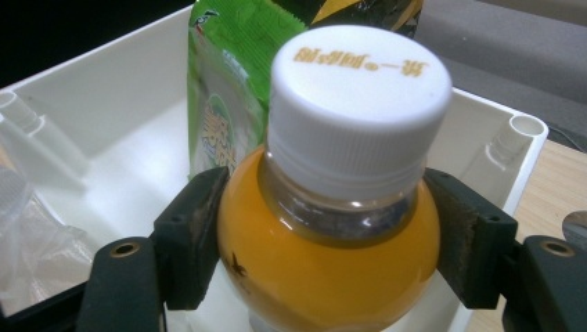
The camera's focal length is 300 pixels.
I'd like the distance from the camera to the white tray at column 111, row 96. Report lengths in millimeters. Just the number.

253

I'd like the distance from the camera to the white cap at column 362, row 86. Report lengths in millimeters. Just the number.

49

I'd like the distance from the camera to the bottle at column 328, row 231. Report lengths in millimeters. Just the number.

62

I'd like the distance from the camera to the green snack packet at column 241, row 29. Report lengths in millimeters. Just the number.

126

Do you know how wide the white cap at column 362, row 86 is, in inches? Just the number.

1.1

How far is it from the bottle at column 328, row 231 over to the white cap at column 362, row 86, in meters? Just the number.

0.030

